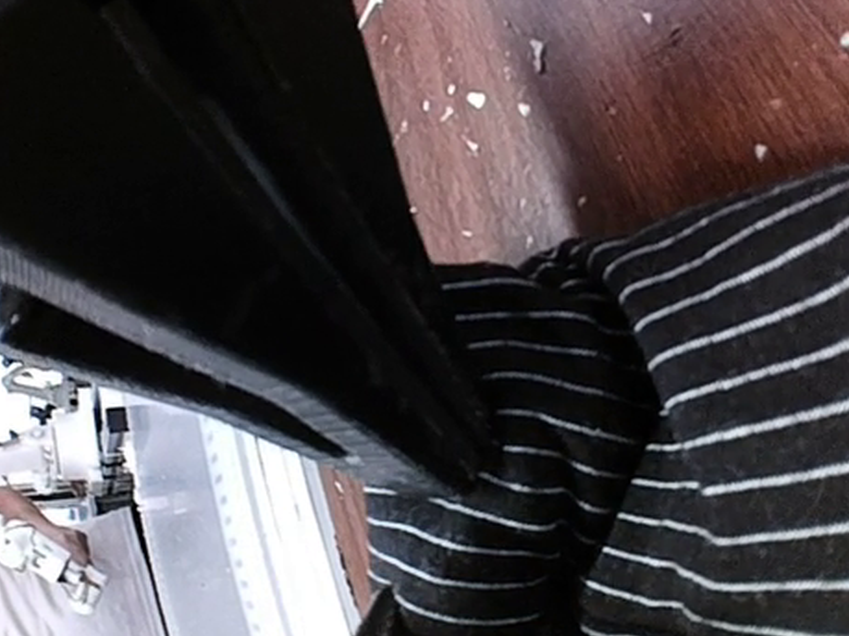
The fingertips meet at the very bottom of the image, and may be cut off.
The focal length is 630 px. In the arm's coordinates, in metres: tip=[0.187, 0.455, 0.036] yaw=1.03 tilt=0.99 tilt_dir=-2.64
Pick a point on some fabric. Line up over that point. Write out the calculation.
Fabric: at (768, 403)
Going straight down, the gripper lands at: (471, 618)
Error right in the picture ≈ 0.045 m
Error up in the picture ≈ 0.040 m
Picture right, in the arm's axes = (cos(yaw), sin(yaw)) = (cos(1.03), sin(1.03)) = (0.515, 0.857)
Picture up, in the arm's axes = (-sin(yaw), cos(yaw)) = (-0.857, 0.515)
Move = error right × picture right + error up × picture up = 0.045 × (0.515, 0.857) + 0.040 × (-0.857, 0.515) = (-0.011, 0.059) m
New position = tip + move = (0.187, 0.455) + (-0.011, 0.059) = (0.176, 0.514) m
Length of the move = √((-0.011)² + 0.059²) = 0.060 m
Already lined up (within 0.02 m)? 0.060 ≥ 0.02, so no
